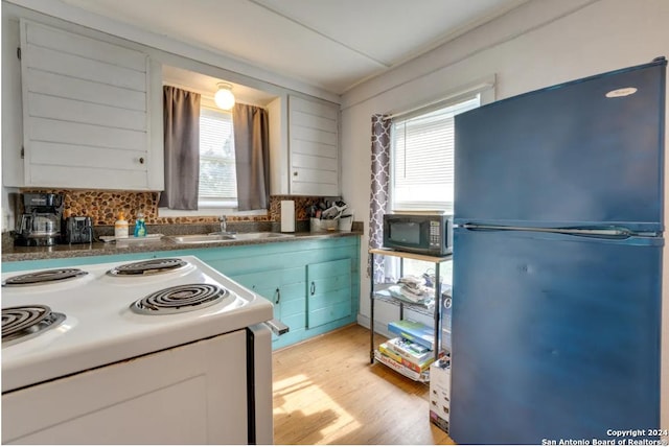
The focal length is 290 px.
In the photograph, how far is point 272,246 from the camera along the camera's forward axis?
7.59 ft

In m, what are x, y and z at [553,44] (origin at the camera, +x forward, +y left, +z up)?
(1.63, -1.24, 1.02)

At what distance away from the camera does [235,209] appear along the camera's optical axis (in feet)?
9.18

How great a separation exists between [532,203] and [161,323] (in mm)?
1246

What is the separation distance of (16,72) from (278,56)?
5.30ft

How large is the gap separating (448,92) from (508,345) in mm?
1743

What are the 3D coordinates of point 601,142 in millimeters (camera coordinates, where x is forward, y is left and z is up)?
(924, -856, 260)

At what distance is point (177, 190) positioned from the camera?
7.98 feet

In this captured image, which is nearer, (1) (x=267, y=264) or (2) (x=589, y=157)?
(2) (x=589, y=157)

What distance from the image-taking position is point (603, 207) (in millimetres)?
926

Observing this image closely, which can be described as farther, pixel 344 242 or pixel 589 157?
pixel 344 242

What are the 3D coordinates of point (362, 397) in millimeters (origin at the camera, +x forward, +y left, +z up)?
(1802, -173, -1087)

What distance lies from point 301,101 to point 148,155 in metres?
1.44

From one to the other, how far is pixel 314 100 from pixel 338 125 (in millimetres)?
364

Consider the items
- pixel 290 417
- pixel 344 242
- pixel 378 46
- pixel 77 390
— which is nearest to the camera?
pixel 77 390

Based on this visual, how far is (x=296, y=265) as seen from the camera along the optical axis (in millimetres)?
2451

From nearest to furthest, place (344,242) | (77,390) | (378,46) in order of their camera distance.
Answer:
1. (77,390)
2. (378,46)
3. (344,242)

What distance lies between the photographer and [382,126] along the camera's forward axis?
101 inches

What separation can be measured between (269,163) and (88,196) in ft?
4.78

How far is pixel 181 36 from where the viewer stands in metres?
2.06

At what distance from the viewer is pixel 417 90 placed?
236 cm

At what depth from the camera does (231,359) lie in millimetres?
643

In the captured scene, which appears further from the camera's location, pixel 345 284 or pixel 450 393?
pixel 345 284
